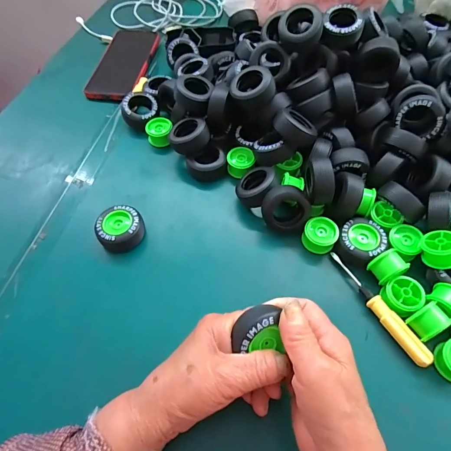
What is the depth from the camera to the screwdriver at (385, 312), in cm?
31.8
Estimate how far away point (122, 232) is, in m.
0.353
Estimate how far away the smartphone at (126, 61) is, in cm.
53.6
